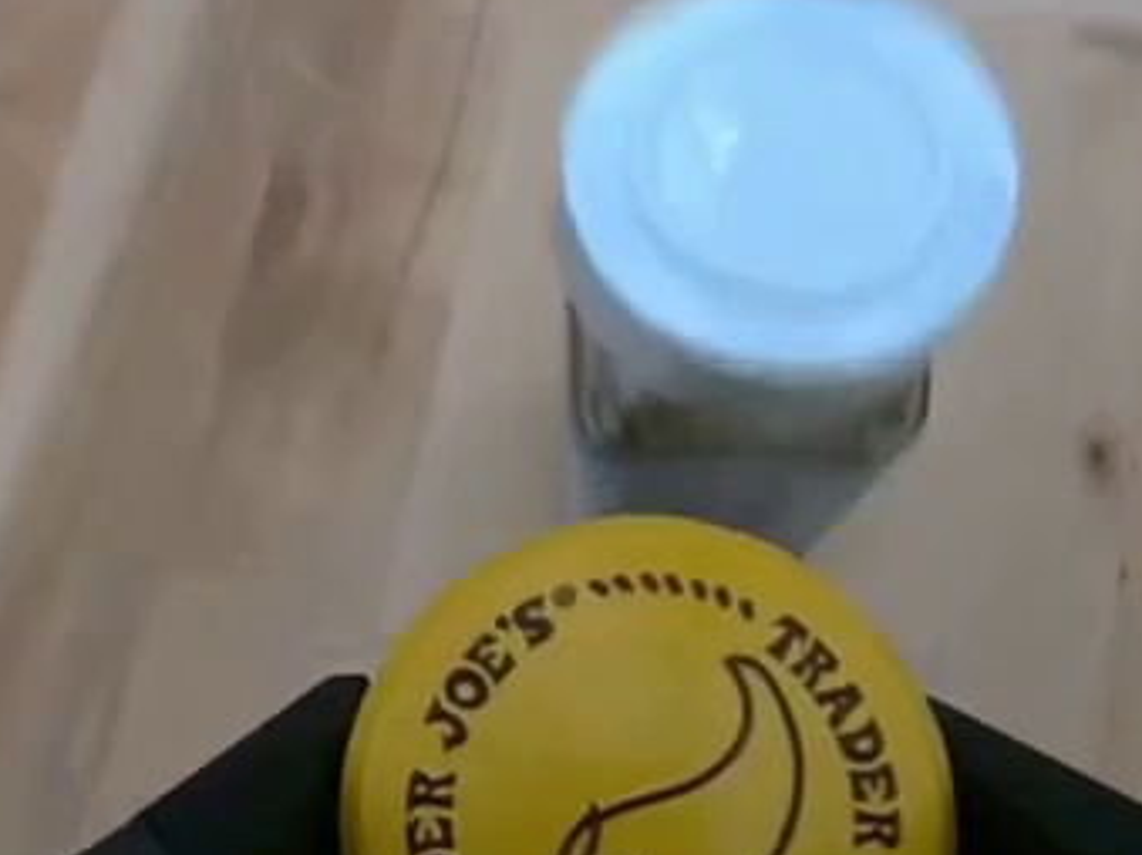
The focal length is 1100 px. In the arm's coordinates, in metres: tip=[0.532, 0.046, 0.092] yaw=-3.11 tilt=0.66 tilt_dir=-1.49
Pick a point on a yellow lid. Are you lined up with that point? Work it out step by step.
Yellow lid: at (648, 816)
Where the gripper would land, going straight down: (632, 733)
Gap right in the image ≈ -0.001 m
Gap up in the image ≈ -0.010 m
Image right, in the arm's axes = (cos(yaw), sin(yaw)) = (cos(-3.11), sin(-3.11)) = (-1.000, -0.032)
Image up, in the arm's axes = (-sin(yaw), cos(yaw)) = (0.032, -1.000)
Move = gap right × image right + gap up × image up = -0.001 × (-1.000, -0.032) + (-0.010) × (0.032, -1.000) = (0.001, 0.010) m
Goal = tip + move = (0.532, 0.046) + (0.001, 0.010) = (0.533, 0.056) m
Length of the move = √(0.001² + 0.010²) = 0.010 m
Lined up (within 0.02 m)? 0.010 < 0.02, so yes
